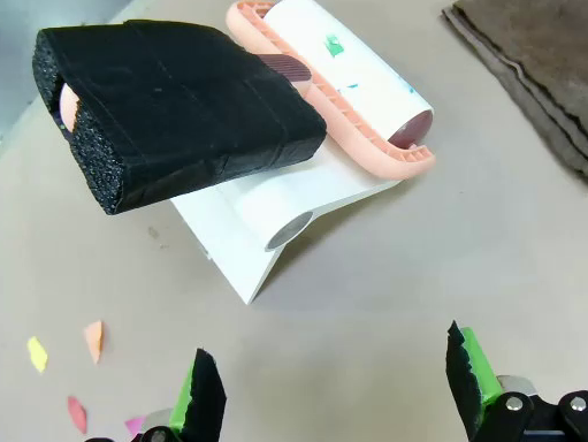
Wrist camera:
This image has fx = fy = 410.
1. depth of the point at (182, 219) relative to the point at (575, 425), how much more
0.19 m
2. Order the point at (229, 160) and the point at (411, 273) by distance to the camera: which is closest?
the point at (229, 160)
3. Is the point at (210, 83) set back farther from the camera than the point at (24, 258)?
no
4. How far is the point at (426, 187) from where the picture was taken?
0.24 m
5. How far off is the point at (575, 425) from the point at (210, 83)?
0.15 m
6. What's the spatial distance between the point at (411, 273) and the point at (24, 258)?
0.29 m
